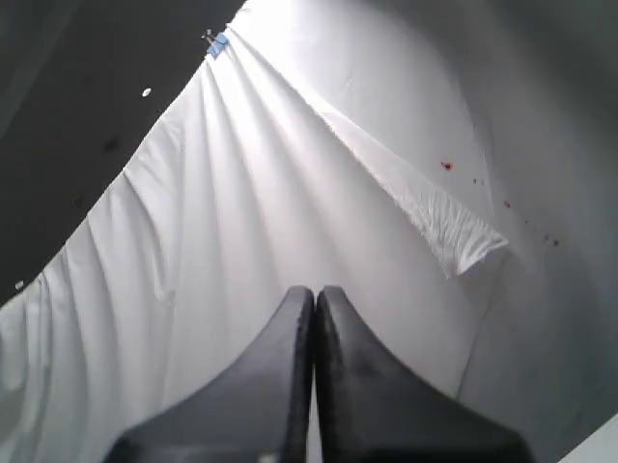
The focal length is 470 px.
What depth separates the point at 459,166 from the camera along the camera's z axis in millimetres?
923

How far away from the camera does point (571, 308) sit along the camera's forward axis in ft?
2.93

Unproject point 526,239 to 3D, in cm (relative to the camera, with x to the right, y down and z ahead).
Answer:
(41.0, 5.3, 89.8)

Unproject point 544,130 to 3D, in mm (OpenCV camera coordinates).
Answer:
(434, -149, 883)

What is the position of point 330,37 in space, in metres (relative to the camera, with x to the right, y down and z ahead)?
(0.047, -0.365, 0.999)

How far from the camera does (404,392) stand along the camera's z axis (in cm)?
7.0

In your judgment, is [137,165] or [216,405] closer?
[216,405]

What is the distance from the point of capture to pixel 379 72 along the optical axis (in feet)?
3.17

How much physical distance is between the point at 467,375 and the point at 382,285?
0.24 meters

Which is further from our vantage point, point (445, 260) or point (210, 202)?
point (210, 202)

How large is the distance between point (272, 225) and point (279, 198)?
0.189ft

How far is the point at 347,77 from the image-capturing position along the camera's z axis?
983 millimetres

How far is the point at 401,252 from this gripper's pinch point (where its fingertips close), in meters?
0.84

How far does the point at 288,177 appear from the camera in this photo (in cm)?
98.4

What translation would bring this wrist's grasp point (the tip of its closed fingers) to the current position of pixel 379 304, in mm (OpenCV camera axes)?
(142, 154, 840)

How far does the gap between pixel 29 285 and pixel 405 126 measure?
93.1cm

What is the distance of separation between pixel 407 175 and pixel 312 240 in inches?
9.08

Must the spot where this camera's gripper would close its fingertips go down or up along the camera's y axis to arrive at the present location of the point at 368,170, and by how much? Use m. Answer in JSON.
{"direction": "up", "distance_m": 0.115}

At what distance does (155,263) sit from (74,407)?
357mm

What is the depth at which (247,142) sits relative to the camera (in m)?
1.00

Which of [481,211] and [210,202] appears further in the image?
[210,202]

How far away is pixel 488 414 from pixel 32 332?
0.98m

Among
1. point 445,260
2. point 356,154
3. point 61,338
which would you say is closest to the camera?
point 445,260

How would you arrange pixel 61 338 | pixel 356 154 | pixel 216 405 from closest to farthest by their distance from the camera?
pixel 216 405 < pixel 356 154 < pixel 61 338

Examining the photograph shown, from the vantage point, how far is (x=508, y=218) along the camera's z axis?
0.90m

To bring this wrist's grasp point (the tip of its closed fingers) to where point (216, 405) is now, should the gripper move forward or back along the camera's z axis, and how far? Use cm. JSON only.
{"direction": "back", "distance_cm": 5.6}

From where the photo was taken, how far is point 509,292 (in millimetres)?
914
